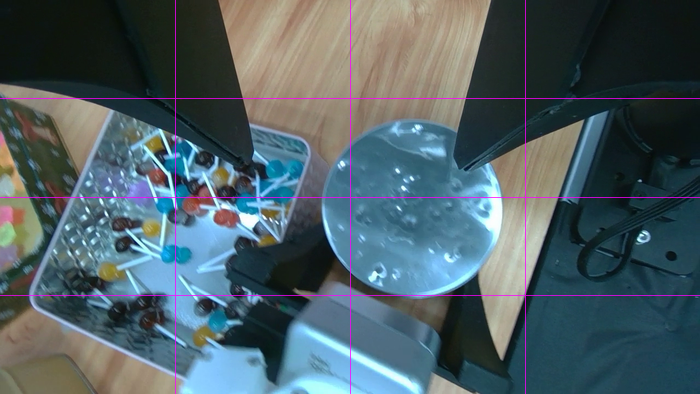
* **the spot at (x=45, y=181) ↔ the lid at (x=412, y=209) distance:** 0.312 m
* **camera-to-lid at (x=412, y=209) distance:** 0.166 m
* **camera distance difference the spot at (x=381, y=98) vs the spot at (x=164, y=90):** 0.212 m
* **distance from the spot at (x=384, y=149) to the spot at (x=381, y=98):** 0.132 m
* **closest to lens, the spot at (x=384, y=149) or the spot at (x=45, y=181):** the spot at (x=384, y=149)
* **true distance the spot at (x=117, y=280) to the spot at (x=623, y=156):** 0.392 m
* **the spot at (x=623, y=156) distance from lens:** 0.235 m
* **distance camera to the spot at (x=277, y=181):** 0.276 m
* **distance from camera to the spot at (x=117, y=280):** 0.288 m
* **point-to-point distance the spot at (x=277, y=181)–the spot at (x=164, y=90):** 0.200 m
